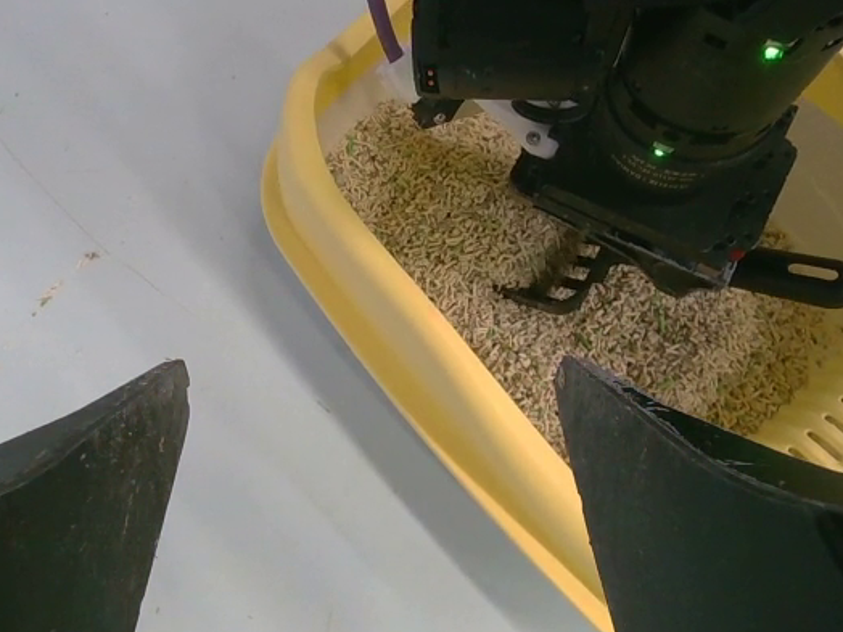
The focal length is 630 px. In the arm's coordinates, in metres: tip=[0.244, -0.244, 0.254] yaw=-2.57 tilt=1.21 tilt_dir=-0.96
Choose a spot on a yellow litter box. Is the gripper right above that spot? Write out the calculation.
Yellow litter box: pixel (835, 425)
Where the gripper would land: (414, 459)
Offset right in the picture: about 0.195 m
Offset up in the picture: about 0.006 m
Picture right, in the arm's axes = (cos(yaw), sin(yaw)) = (cos(-2.57), sin(-2.57)) = (-0.841, -0.541)
Picture up, in the arm's axes = (-sin(yaw), cos(yaw)) = (0.541, -0.841)
Move = offset right * picture right + offset up * picture up = 0.195 * (-0.841, -0.541) + 0.006 * (0.541, -0.841) = (-0.161, -0.111) m
Goal = tip + move = (0.244, -0.244) + (-0.161, -0.111) = (0.083, -0.355) m
Distance to move = sqrt((-0.161)^2 + (-0.111)^2) = 0.196 m
Lined up (within 0.02 m)? 0.196 >= 0.02, so no
